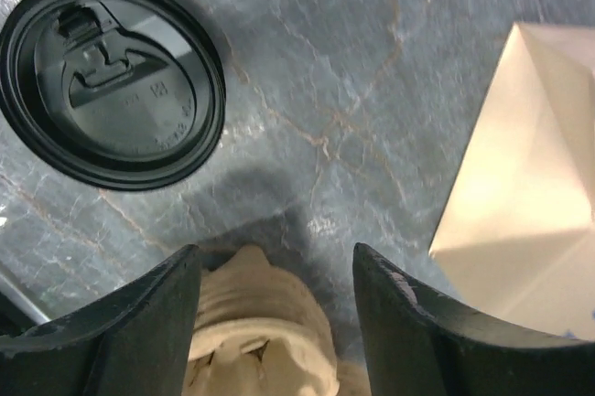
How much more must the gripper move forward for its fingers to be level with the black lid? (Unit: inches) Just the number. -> 2.9
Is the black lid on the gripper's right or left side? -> left
